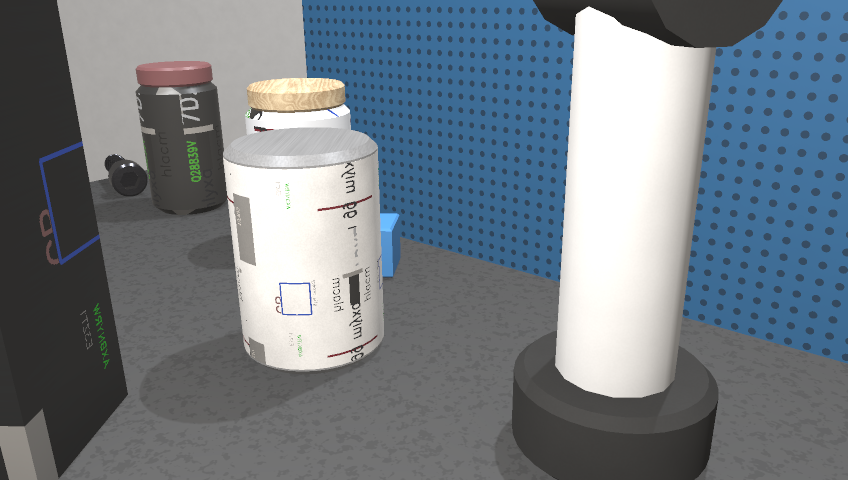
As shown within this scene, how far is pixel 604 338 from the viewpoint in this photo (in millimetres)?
255

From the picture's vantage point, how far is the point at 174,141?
1.853 feet

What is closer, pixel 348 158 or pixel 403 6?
pixel 348 158

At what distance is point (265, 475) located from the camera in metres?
0.28

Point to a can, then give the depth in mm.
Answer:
(307, 246), 320 mm

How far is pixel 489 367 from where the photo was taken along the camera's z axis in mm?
351

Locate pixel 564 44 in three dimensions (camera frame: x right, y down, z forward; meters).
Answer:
(0.130, -0.181, 0.649)

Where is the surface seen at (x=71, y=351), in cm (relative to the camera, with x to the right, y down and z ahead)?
(-14.2, 4.5, 28.2)

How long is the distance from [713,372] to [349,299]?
181mm

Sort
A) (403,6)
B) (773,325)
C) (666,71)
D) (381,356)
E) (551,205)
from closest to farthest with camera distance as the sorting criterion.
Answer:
(666,71)
(381,356)
(773,325)
(551,205)
(403,6)

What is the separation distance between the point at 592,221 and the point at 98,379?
218 millimetres

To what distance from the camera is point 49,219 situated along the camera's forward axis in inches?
10.48

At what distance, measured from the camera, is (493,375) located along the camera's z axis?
344 millimetres

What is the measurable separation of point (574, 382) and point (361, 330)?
11.8 cm

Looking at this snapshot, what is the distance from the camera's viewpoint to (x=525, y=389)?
0.895 ft

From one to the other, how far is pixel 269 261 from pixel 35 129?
0.11 metres

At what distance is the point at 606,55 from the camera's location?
22.5 cm

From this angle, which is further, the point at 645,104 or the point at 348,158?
the point at 348,158
